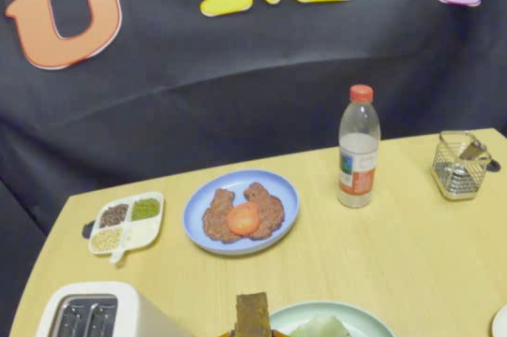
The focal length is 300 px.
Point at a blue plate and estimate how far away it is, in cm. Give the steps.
Location: (245, 177)
Opposite edges: (185, 231), (297, 194)
Span in pixels = sqrt((297 - 185)^2 + (231 - 194)^2) = 118 px
Actual span ≈ 21.3 cm
Distance = focal length * actual span / span in pixels = 300 * 21.3 / 118 = 54.2 cm
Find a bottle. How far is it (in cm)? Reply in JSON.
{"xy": [361, 124], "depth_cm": 39.9}
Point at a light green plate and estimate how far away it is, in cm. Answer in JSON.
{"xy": [369, 331], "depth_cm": 31.8}
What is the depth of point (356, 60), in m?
0.634
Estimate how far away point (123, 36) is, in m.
0.534
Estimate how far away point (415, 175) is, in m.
0.554
